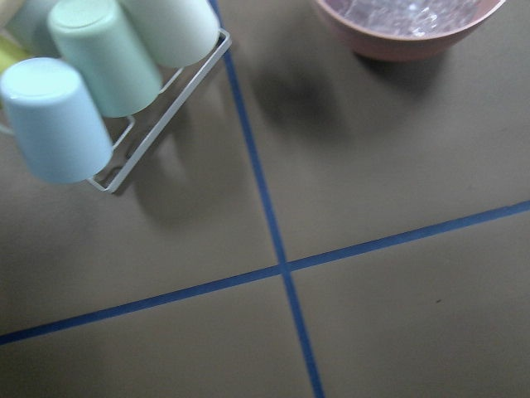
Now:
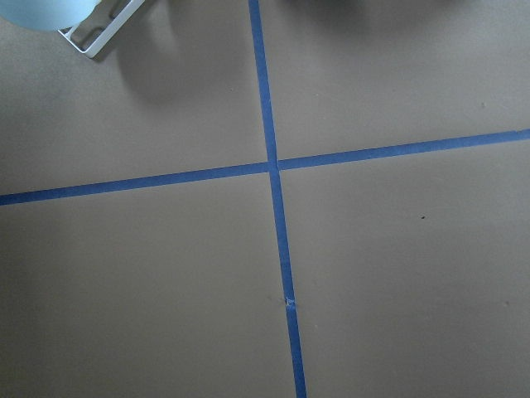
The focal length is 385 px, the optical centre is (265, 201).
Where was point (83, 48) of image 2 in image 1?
[104, 186]
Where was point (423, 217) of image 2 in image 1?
[439, 300]
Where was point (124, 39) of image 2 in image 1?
[140, 173]
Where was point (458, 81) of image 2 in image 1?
[442, 168]
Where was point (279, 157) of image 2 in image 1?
[288, 259]
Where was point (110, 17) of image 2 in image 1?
[126, 157]
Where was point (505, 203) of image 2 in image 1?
[516, 276]
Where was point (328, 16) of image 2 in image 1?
[314, 129]
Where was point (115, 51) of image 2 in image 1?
[132, 185]
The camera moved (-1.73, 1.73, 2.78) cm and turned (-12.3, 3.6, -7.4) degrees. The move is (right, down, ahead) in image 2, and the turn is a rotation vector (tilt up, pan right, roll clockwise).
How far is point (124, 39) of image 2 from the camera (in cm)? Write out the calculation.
Match in image 1: (140, 173)
Lens distortion: small
With the camera's turn undone = (140, 173) rotated by (12.3, -3.6, 7.4) degrees = (117, 67)
Shift in y = 67 − 39 = 28 px
Pixels from centre = 67 − 201 = -134 px
Depth = (focal length × move down − pixels from centre × move ahead) / shift = (385 × 1.73 − (-134) × 2.78) / 28 = (666.05 − (-372.52)) / 28 = 1038.57 / 28 = 37.1 cm
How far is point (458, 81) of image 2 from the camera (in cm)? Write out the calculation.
Match in image 1: (442, 168)
Lens distortion: small
With the camera's turn undone = (442, 168) rotated by (12.3, -3.6, 7.4) degrees = (427, 106)
Shift in x = 427 − 458 = -31 px
Pixels from centre = 427 − 265 = 162 px
Depth = (focal length × move right − pixels from centre × move ahead) / shift = (385 × (-1.73) − 162 × 2.78) / (-31) = (-666.05 − 450.36) / (-31) = -1116.41 / (-31) = 36.0 cm
